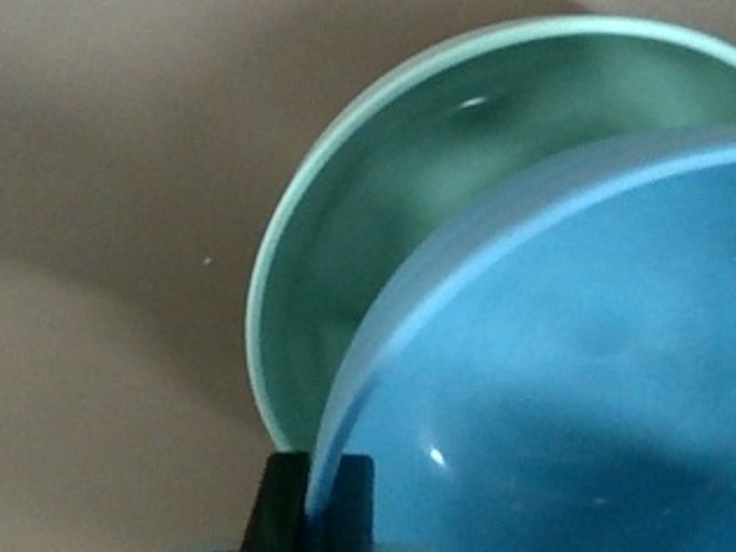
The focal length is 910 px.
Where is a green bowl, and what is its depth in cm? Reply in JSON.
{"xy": [427, 192], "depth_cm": 22.2}
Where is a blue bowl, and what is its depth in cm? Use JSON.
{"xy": [718, 422], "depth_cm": 19.1}
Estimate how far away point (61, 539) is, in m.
0.267
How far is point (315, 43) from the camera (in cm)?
21.7
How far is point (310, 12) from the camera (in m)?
0.215
